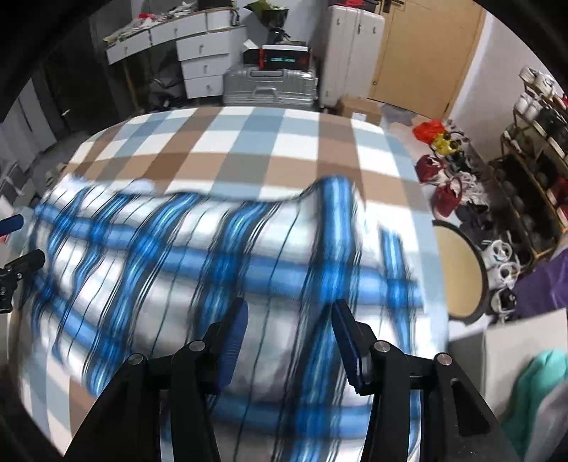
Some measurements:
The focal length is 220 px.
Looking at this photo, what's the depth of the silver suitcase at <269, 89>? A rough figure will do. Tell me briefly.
84 cm from the camera.
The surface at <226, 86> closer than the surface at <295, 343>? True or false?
false
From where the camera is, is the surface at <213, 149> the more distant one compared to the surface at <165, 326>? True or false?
true
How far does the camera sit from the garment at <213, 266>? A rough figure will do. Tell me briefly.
Depth: 15 cm.
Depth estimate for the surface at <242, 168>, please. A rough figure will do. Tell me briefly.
About 26 cm from the camera.
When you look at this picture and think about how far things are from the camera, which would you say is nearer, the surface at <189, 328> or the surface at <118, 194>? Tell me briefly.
The surface at <189, 328>.
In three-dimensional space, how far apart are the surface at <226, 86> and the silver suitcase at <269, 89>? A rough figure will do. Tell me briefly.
Straight line: 22 cm.
